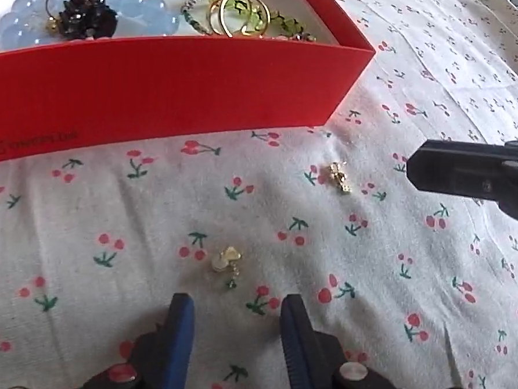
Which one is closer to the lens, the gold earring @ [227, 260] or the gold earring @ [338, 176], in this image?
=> The gold earring @ [227, 260].
